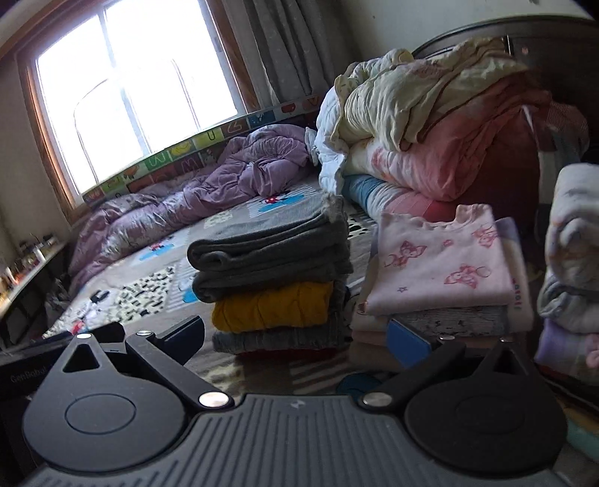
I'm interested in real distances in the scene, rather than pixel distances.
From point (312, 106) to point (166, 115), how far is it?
939 mm

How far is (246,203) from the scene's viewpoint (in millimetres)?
1314

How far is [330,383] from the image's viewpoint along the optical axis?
37.6cm

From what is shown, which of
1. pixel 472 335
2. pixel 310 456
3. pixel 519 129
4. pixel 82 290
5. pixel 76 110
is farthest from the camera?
pixel 76 110

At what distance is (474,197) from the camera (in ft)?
1.385

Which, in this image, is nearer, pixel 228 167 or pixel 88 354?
pixel 88 354

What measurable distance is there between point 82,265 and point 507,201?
193.8 cm

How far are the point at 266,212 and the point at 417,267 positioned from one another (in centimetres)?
86.1

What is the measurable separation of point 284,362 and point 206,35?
1.912 metres

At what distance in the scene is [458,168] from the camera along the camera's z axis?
41.9 cm

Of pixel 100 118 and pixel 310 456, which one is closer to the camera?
pixel 310 456

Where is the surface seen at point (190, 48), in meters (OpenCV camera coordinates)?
(-0.682, -1.322, 1.351)

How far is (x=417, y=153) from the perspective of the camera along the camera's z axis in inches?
18.56

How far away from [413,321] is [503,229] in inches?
7.05

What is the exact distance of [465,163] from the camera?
41.7cm

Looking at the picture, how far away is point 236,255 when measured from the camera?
401 mm

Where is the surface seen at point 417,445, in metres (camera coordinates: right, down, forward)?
(0.024, 0.038, 0.041)

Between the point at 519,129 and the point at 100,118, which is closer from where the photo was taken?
the point at 519,129

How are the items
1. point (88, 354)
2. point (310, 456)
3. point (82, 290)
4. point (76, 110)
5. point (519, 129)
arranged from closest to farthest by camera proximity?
point (310, 456)
point (88, 354)
point (519, 129)
point (82, 290)
point (76, 110)

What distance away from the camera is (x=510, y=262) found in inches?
9.65

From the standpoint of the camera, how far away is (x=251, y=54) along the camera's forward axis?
135.5 centimetres

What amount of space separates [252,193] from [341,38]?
1183 mm

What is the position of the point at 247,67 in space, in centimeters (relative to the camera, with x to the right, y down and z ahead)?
(-29.5, -111.8, 139.9)
